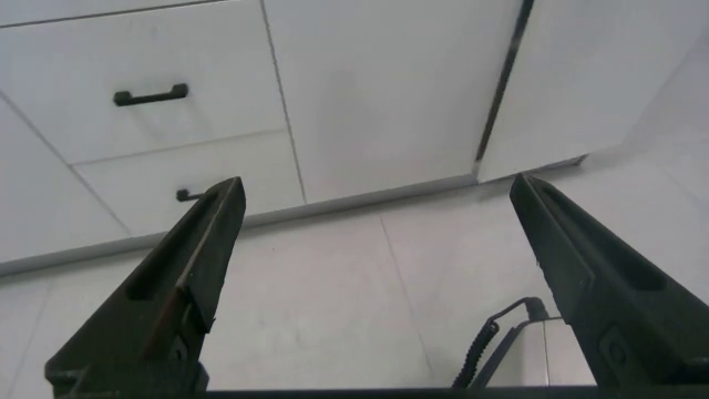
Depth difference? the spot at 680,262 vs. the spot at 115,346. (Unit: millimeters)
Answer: Roughly 767 millimeters.
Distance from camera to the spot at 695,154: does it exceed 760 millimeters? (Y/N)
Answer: Y
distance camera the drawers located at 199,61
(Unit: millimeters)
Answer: Roughly 508 millimeters from the viewpoint.
